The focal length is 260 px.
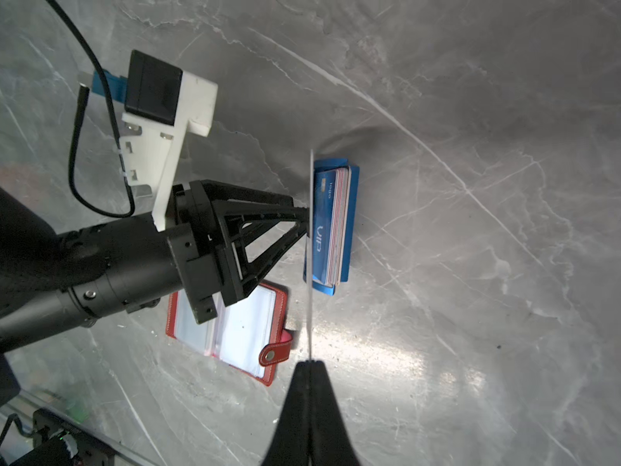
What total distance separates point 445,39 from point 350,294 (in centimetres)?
22.5

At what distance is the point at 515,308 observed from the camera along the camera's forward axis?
0.701 ft

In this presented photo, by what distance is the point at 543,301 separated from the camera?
0.207m

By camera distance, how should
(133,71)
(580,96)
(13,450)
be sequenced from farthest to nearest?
(13,450)
(580,96)
(133,71)

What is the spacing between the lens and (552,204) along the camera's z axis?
200mm

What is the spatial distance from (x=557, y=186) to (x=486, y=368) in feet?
0.484

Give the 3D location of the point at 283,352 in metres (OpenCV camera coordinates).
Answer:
(-0.027, 0.114, 0.271)

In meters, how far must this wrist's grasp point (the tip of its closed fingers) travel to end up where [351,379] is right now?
0.199

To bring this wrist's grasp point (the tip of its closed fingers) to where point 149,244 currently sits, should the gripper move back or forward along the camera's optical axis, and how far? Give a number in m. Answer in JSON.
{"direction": "forward", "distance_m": 0.080}

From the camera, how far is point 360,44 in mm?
238

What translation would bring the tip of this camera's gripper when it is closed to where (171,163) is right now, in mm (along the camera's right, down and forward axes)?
(-80, -86, 56)

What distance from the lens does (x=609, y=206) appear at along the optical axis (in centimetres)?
18.8

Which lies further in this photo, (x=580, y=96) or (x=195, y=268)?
(x=580, y=96)

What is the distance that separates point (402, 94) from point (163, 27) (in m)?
0.308

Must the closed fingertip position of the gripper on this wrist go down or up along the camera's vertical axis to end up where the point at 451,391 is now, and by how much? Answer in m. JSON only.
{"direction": "down", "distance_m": 0.083}

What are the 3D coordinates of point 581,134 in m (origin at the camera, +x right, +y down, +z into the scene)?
(0.198, -0.068, 0.190)

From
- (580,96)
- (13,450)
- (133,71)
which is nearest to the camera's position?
(133,71)

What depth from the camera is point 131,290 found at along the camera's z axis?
0.564 ft

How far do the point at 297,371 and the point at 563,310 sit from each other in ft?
0.751

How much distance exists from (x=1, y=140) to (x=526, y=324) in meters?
0.817

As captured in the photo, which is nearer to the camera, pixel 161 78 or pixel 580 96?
pixel 161 78

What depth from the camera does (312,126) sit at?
0.260m

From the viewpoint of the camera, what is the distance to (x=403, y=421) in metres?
0.253

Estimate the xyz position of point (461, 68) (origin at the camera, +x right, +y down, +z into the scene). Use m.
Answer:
(0.124, -0.127, 0.213)

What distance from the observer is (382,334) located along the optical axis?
253mm

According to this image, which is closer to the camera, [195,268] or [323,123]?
[195,268]

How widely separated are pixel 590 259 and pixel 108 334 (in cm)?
56.8
